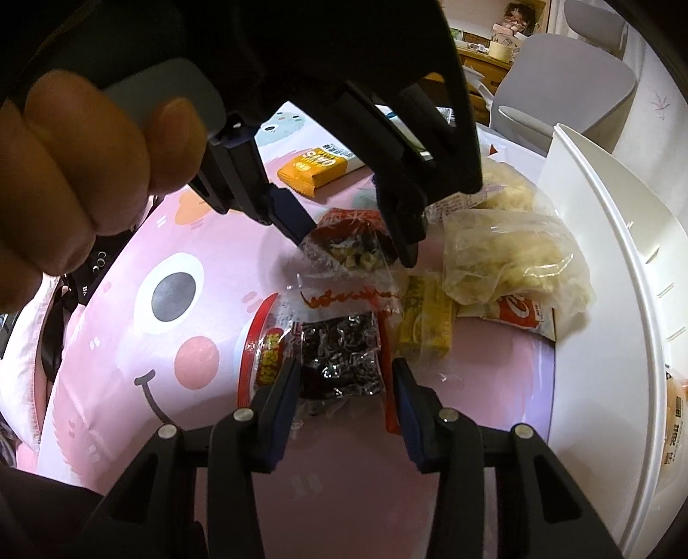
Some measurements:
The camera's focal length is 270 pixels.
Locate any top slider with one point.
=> I'd need a view that shows the top slider, and this one doesn't.
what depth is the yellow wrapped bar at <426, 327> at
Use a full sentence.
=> The range from the camera to the yellow wrapped bar at <426, 327> is 0.125 m.
